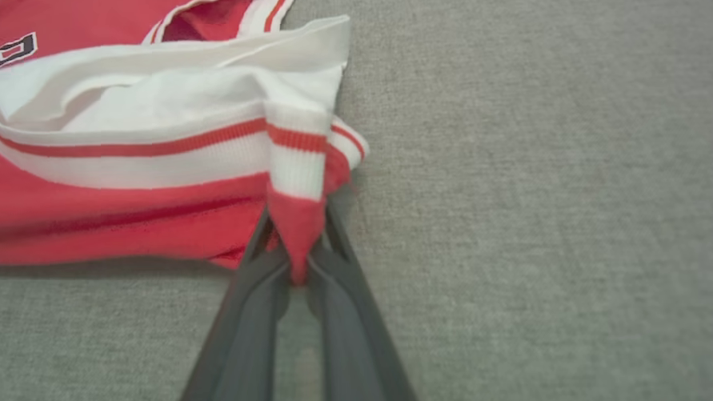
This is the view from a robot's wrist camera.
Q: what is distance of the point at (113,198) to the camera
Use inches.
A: Roughly 4.1 in from the viewpoint.
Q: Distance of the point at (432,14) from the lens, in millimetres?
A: It's 186 mm away.
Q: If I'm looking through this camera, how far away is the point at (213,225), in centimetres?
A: Estimated at 10.7 cm.
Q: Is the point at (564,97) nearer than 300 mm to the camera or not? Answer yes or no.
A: yes
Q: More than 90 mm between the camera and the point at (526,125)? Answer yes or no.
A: yes
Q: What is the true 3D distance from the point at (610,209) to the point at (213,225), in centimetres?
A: 11.8 cm or so.
